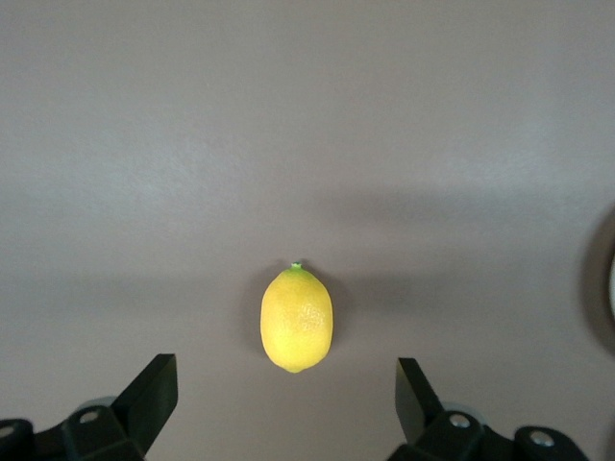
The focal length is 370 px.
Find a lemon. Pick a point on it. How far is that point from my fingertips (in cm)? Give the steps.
Where the fingertips would meet: pixel (287, 375), depth: about 16.4 cm
Lemon: pixel (296, 318), depth: about 29.5 cm
Ahead = object depth - fingertip depth = 29.5 - 16.4 = 13.1 cm
Right of the fingertips: about -0.1 cm
Down from the fingertips: about 0.4 cm
Straight-line distance = sqrt(ahead^2 + right^2 + down^2) = sqrt(13.1^2 + (-0.1)^2 + 0.4^2) = 13.1 cm
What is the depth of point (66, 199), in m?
0.331
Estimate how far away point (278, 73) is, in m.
0.328
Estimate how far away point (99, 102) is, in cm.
32.3
